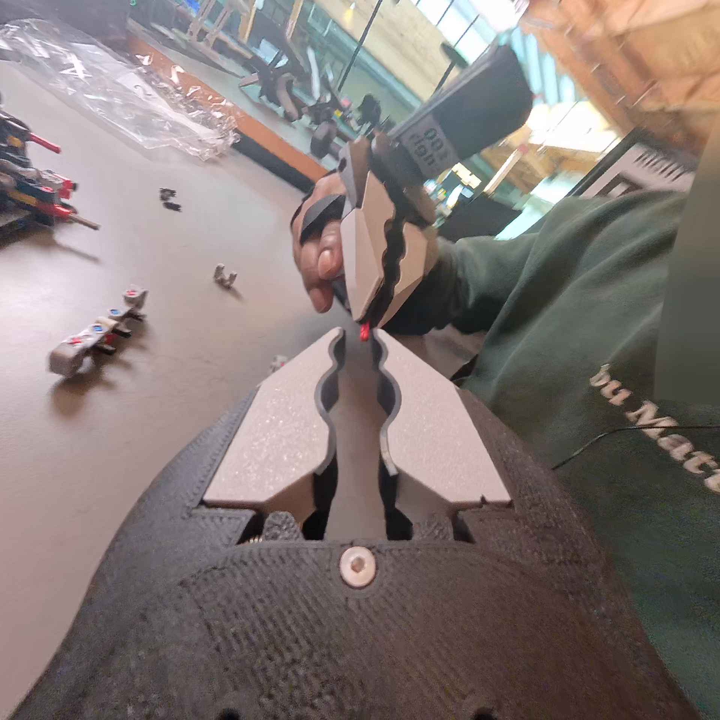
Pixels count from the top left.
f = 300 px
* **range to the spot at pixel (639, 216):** 0.27 m.
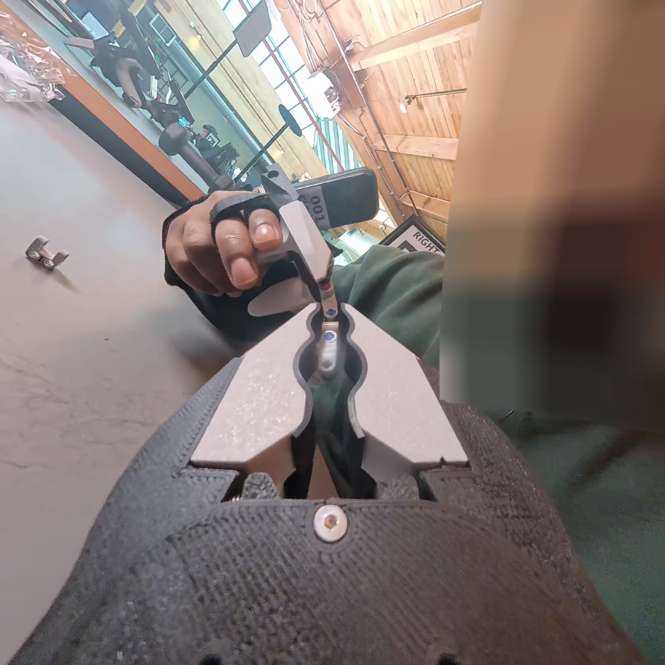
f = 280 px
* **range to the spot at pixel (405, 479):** 0.06 m.
